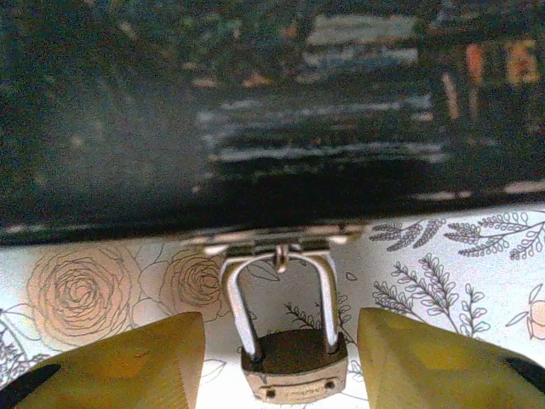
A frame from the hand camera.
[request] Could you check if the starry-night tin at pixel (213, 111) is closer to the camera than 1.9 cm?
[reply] nope
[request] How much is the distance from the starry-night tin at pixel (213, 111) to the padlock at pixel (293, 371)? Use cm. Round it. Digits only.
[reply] 9
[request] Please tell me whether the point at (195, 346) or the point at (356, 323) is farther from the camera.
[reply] point at (356, 323)
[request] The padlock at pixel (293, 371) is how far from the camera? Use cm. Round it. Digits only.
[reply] 10
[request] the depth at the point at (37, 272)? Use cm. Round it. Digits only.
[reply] 12
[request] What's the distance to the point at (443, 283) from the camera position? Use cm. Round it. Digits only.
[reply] 12
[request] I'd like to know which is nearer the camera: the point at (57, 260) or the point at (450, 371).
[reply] point at (450, 371)
